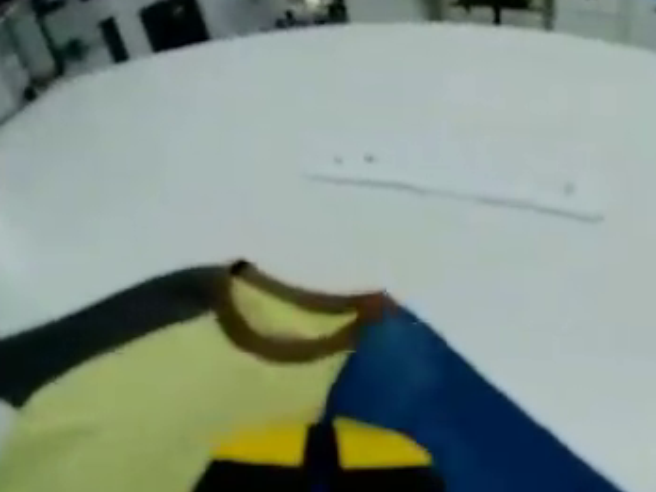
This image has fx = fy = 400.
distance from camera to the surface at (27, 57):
372.4 cm
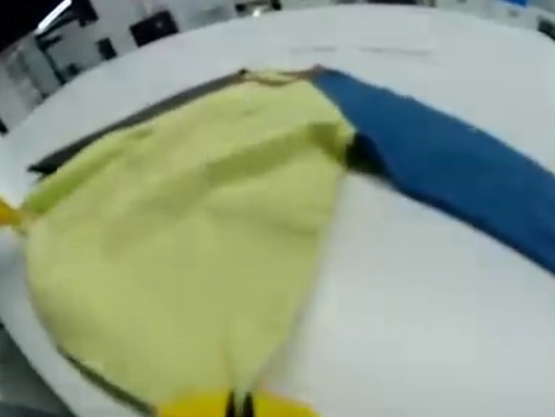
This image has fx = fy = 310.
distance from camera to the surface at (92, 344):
14.0 cm
